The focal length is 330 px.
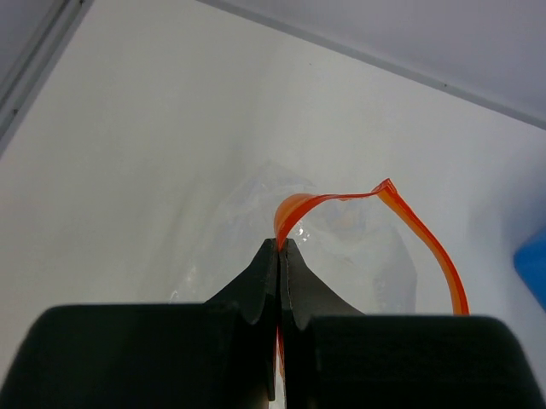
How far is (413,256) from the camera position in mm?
447

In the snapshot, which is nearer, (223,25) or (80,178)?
(80,178)

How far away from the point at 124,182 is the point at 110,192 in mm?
19

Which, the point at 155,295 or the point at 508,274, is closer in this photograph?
the point at 155,295

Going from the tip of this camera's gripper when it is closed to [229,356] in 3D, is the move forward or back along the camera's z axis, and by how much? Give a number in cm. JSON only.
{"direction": "back", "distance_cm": 11.3}

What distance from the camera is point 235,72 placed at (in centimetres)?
48.3

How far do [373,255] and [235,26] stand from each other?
0.395 m

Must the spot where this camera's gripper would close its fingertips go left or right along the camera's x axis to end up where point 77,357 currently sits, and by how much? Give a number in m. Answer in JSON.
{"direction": "left", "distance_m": 0.020}

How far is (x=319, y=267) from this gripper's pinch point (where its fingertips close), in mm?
277

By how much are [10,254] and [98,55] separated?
0.278 meters

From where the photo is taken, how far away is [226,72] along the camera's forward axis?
48.1cm

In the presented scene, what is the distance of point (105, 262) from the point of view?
1.235 feet

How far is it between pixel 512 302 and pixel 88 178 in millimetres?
583

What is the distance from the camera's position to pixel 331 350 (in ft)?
0.104

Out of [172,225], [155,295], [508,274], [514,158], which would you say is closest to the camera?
[155,295]

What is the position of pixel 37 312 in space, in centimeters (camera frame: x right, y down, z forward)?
(-25.6, 11.4, 35.0)

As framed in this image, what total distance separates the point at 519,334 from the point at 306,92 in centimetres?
44.9

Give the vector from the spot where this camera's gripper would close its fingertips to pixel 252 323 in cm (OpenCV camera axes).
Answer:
(-0.4, -0.5, -10.9)

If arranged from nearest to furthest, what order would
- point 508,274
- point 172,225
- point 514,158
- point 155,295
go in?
point 155,295
point 172,225
point 508,274
point 514,158

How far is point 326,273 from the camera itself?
41.5 centimetres

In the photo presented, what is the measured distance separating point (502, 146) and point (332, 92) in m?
0.294

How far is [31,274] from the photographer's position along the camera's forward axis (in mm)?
359

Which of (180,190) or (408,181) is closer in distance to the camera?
(180,190)

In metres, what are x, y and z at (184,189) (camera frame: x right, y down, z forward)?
(-0.116, -0.019, 0.419)

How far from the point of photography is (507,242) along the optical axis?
1.592 feet

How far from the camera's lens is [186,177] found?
42.4 cm

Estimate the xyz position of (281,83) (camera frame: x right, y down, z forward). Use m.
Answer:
(0.007, -0.181, 0.493)
